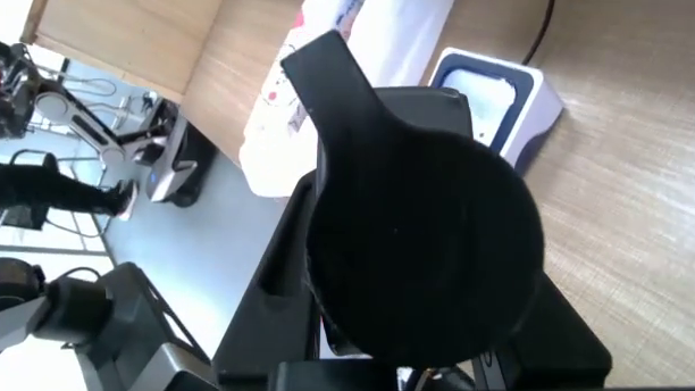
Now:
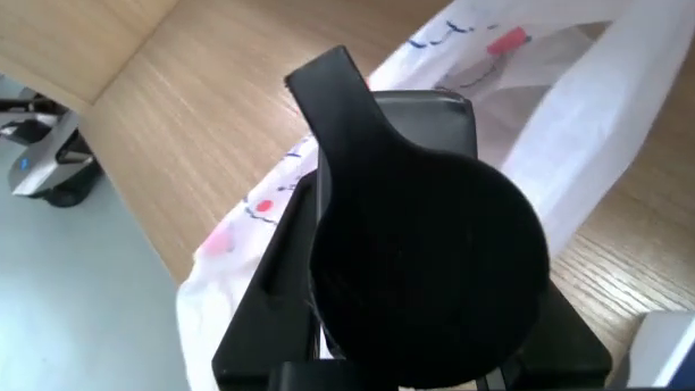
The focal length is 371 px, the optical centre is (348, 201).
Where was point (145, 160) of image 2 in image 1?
[219, 112]
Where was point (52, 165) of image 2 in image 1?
[171, 173]
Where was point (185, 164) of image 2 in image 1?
[240, 105]
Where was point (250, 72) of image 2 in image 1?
[266, 36]
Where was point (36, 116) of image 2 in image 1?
[153, 140]
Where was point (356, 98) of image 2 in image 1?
on the gripper
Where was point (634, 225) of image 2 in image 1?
[474, 42]
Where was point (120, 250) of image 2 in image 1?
[231, 227]
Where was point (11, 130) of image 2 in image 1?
[140, 155]
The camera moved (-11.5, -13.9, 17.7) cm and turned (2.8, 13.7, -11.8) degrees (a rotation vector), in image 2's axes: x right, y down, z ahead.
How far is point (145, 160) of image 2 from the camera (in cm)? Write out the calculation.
In image 1: (219, 112)
Lens distortion: small
With the camera's turn undone = (219, 112) rotated by (-2.8, -13.7, 11.8) degrees = (134, 85)
Shift in y = 85 - 160 = -75 px
Pixels from centre = 85 - 201 = -116 px
Depth = (focal length · move down - pixels from centre · move ahead) / shift = (371 · (-13.9) - (-116) · 17.7) / (-75) = (-5156.9 - (-2053.2)) / (-75) = -3103.7 / (-75) = 41.4 cm
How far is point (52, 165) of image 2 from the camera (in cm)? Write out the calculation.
In image 1: (171, 173)
Lens distortion: small
With the camera's turn undone = (171, 173) rotated by (-2.8, -13.7, 11.8) degrees = (57, 137)
Shift in y = 137 - 165 = -28 px
Pixels from centre = 137 - 201 = -64 px
Depth = (focal length · move down - pixels from centre · move ahead) / shift = (371 · (-13.9) - (-64) · 17.7) / (-28) = (-5156.9 - (-1132.8)) / (-28) = -4024.1 / (-28) = 143.7 cm
